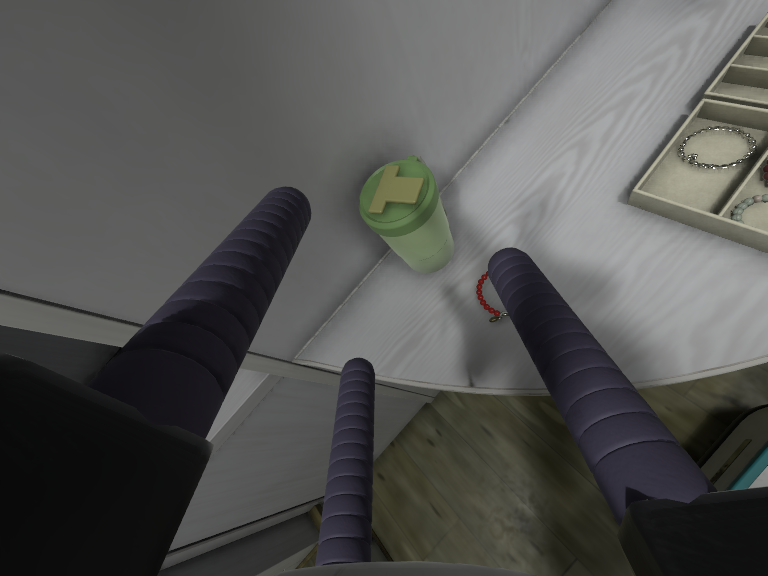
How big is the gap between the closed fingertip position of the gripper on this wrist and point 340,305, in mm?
306

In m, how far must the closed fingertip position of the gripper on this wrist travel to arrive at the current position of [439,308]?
0.255

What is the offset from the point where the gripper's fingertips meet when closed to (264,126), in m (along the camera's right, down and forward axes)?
(-0.092, -0.122, 0.106)

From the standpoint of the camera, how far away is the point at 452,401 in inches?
41.82

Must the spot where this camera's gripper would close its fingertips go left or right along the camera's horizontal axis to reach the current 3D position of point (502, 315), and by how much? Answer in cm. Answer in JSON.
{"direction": "right", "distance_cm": 12.7}

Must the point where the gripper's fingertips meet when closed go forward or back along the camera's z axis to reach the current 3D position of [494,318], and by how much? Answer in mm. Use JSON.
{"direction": "forward", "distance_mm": 210}

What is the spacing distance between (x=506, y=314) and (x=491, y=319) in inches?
0.65

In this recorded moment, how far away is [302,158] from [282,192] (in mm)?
200

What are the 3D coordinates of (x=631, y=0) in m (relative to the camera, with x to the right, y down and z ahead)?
(0.331, -0.385, 0.433)

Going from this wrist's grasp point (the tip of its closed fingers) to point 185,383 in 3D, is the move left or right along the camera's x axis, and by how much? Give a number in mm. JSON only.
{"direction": "left", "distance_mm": 28}

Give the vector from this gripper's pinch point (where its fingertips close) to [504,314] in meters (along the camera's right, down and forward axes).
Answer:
(0.129, 0.030, 0.206)

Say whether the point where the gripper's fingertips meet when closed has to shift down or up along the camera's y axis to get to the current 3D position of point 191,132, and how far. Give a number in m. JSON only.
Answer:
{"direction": "up", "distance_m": 0.103}

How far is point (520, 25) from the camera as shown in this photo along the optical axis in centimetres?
36.2

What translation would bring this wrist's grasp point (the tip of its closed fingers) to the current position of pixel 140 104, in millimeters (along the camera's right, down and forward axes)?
(-147, -108, 53)

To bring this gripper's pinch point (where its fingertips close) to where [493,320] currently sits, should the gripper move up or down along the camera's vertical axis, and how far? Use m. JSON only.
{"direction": "down", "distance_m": 0.037}

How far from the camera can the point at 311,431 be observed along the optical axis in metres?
0.635

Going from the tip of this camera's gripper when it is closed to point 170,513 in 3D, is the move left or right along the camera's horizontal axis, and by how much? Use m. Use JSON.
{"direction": "left", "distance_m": 0.024}

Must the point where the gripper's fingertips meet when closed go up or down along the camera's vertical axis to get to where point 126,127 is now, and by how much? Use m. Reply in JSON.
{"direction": "up", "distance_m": 0.096}

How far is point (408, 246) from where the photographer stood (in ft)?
1.092
